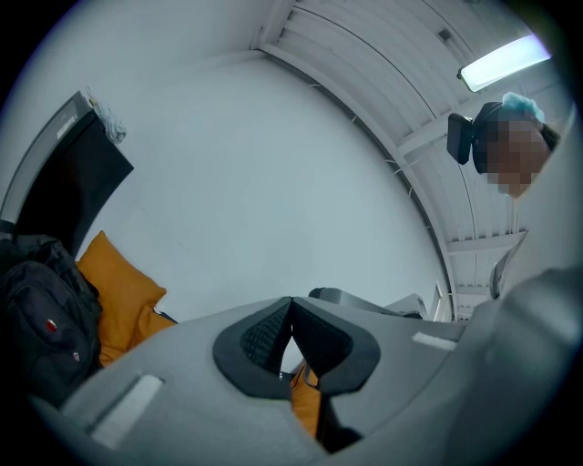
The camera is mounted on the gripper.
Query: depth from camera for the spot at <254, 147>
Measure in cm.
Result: roughly 88.8cm
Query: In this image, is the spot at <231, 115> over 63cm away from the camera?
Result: yes
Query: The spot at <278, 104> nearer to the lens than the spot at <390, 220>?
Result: yes
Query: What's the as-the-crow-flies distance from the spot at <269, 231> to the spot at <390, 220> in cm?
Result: roughly 140.5cm
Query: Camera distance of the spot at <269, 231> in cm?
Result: roughly 84.6cm
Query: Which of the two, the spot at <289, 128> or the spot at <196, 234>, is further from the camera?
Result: the spot at <289, 128>
